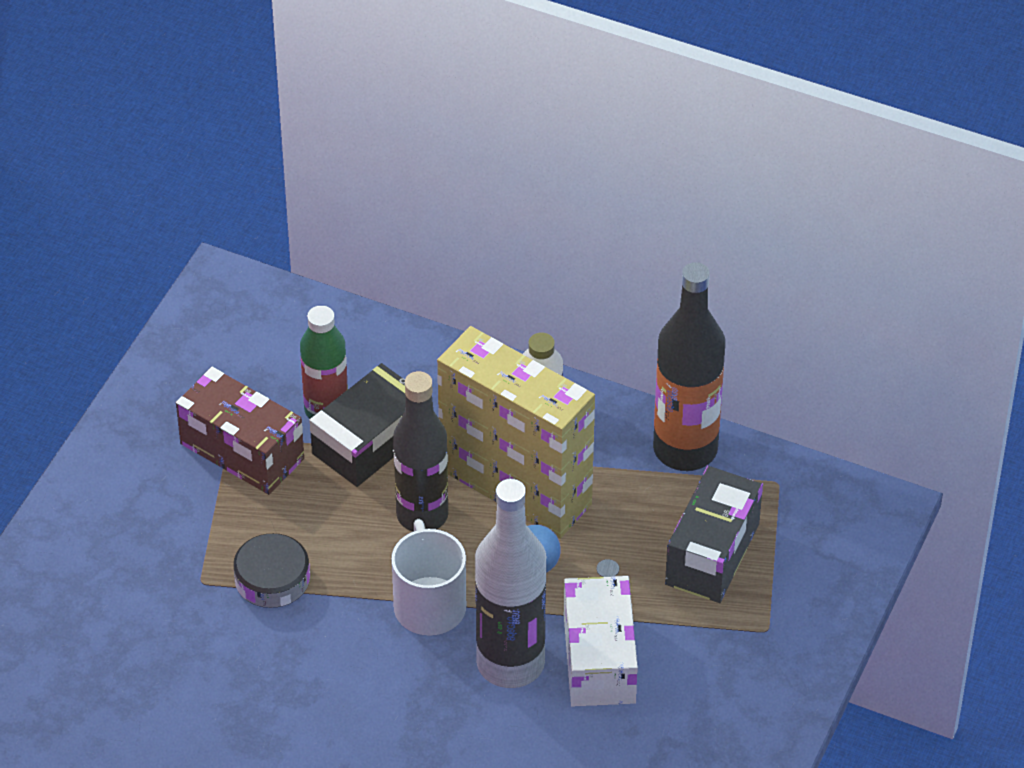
If I'm looking through this camera, how far away is the spot at pixel (x=302, y=396)?
=> Roughly 4.15 meters.
Need depth of the box located at (x=713, y=534) from the camera.
=> Roughly 3.92 meters.
Answer this for the image: the spot at pixel (x=755, y=3) closer to the camera than the bottle located at (x=689, y=379)? True or false?
=> False.
distance camera the coin located at (x=607, y=568)
=> Roughly 3.98 meters.
Depth to the spot at pixel (x=761, y=737), please.
=> Roughly 3.83 meters.
If I'm looking through this camera, how far away is the spot at pixel (x=410, y=433)?
=> Roughly 3.90 meters.
Which is farther from the spot the photo was taken from, the spot at pixel (x=714, y=506) or the spot at pixel (x=33, y=329)?
=> The spot at pixel (x=33, y=329).
